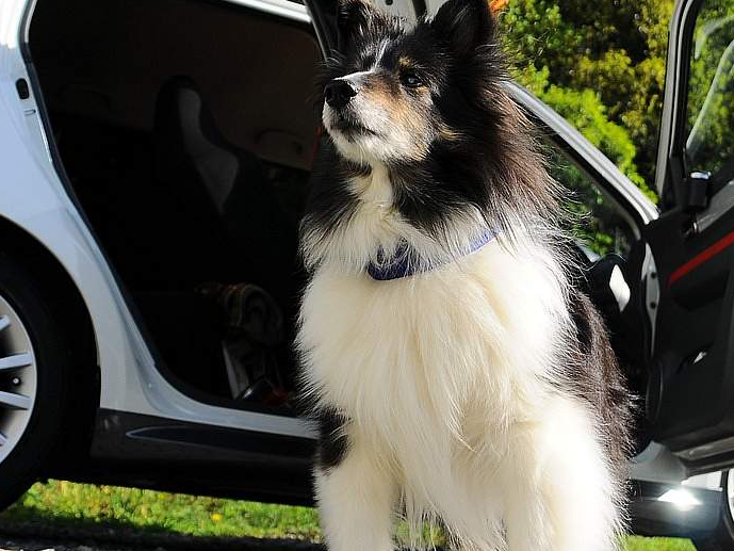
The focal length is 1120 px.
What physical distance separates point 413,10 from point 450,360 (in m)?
1.09

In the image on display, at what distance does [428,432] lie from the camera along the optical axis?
8.93 feet

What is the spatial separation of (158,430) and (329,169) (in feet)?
3.67

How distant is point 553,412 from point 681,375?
1113 mm

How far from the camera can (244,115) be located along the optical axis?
5.43 metres

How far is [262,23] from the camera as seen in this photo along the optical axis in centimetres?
468

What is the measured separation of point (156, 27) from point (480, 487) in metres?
2.78

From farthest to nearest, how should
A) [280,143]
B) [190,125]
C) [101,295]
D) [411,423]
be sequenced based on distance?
[280,143] → [190,125] → [101,295] → [411,423]

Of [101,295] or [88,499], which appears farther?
[88,499]

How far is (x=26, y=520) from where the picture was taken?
5.46m

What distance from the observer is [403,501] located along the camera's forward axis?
9.53 ft

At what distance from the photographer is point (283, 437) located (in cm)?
365

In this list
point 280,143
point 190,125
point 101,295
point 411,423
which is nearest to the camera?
point 411,423

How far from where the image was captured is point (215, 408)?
360 cm

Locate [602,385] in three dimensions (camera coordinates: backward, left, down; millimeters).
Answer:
(-3045, -643, 299)

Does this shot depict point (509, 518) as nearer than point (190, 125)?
Yes

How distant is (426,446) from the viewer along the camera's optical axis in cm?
274

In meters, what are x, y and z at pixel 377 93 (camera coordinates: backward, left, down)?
(-2.65, -0.03, -0.44)

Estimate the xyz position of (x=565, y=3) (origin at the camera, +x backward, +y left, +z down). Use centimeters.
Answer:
(-1601, -290, -397)

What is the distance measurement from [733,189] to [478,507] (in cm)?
148

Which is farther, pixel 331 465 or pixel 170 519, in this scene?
pixel 170 519

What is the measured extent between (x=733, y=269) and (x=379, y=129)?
1385 mm

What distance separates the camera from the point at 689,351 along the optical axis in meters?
3.66
